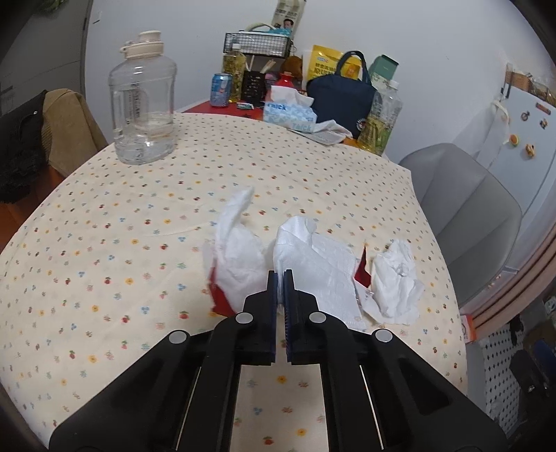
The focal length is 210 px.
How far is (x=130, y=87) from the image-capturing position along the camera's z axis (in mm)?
211

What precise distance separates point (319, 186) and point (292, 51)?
78.1cm

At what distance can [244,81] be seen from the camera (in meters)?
0.678

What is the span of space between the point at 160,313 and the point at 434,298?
0.319 meters

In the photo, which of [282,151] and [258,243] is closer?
[258,243]

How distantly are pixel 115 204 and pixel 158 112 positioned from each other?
165 millimetres

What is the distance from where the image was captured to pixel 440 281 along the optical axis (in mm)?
241

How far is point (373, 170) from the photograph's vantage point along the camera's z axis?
17.91 inches

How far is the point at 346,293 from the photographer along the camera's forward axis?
5.68 inches

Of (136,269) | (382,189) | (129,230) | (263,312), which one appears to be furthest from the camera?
(382,189)

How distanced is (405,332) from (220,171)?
334 millimetres

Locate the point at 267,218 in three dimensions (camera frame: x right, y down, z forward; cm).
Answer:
(-1.2, -0.5, 26.3)

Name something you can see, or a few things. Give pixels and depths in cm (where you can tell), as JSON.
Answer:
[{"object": "crumpled white tissue", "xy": [396, 282], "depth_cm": 20.8}, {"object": "flowered tablecloth", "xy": [104, 243], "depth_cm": 18.0}, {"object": "navy bag", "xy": [342, 97], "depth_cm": 54.2}, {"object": "tissue box", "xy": [290, 116], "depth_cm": 49.9}, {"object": "clear water jug", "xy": [142, 104]}, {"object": "white paper napkin", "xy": [313, 264], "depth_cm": 14.7}]

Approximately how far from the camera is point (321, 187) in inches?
13.48

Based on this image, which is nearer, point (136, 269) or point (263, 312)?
point (263, 312)

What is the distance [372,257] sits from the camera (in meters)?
0.250

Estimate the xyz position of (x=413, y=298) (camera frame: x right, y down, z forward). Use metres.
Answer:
(0.154, 0.086, 0.195)

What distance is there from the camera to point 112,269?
0.163 meters
